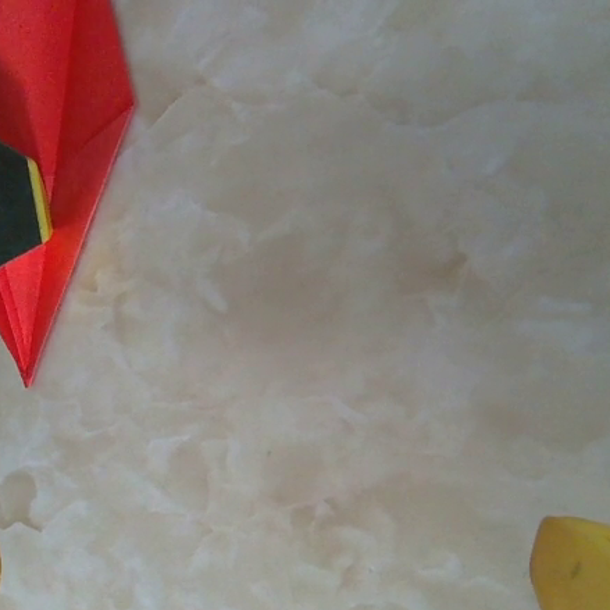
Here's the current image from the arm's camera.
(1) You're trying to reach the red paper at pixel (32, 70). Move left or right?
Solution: left
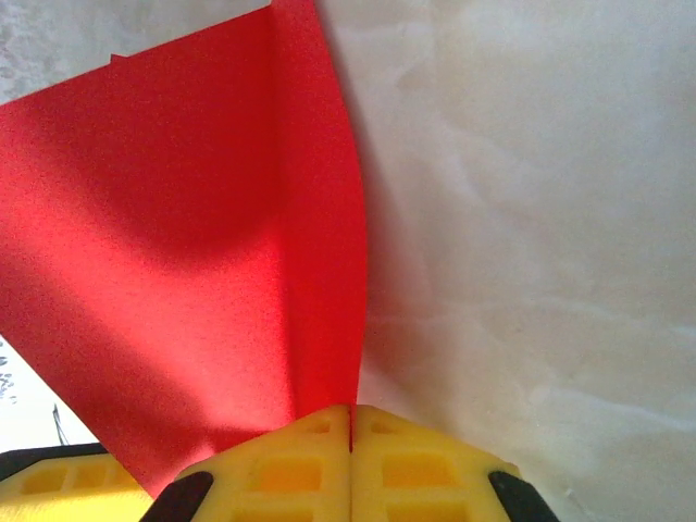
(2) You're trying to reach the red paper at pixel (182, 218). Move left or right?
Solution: left
